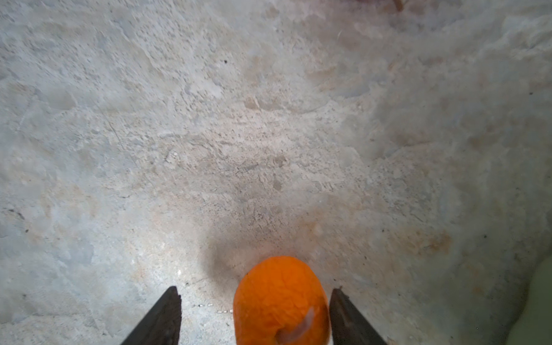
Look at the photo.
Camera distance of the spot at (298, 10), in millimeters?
Approximately 120 mm.
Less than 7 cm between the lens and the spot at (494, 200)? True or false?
False.
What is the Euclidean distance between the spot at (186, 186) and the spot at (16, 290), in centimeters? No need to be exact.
Approximately 12 cm.
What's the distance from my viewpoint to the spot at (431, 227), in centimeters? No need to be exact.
Approximately 13 cm.
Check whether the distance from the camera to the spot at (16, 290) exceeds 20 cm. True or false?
False.
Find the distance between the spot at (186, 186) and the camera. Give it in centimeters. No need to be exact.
Approximately 12 cm.
